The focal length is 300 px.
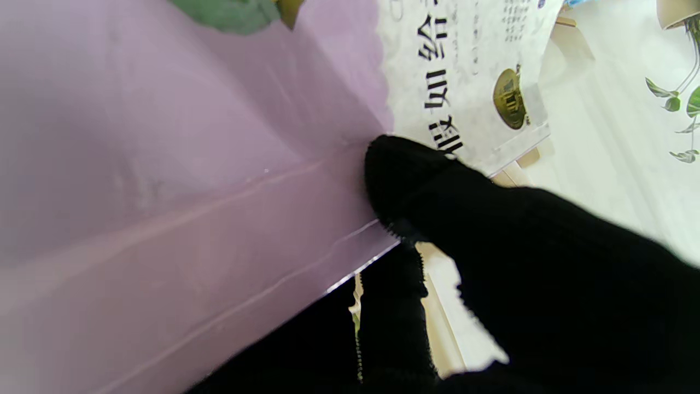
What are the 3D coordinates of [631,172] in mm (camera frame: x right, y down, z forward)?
(695, -56, 695)

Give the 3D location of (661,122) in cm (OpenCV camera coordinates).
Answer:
(83.6, -18.9, 75.3)

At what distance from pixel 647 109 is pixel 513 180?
50.4cm

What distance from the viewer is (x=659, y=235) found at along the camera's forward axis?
2.233 ft

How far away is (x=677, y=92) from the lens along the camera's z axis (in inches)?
30.19

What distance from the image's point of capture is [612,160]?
0.69 metres

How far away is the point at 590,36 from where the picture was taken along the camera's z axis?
0.75 m

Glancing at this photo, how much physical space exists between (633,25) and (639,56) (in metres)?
0.08

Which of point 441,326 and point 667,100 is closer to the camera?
point 441,326

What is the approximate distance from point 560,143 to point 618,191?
0.18 m

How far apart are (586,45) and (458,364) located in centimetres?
81.5

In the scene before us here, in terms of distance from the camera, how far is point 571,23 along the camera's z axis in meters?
0.73

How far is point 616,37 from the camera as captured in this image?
0.76 m

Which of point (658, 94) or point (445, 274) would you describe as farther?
point (658, 94)

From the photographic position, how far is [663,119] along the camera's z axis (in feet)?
2.48

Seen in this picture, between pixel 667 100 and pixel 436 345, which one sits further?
pixel 667 100

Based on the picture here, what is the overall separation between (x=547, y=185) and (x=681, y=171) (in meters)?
0.46

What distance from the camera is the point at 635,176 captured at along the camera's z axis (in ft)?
2.28

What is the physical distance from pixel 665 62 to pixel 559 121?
42.9 centimetres

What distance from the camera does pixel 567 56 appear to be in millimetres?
706

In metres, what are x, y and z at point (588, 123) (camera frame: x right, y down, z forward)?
(0.588, -0.169, 0.690)
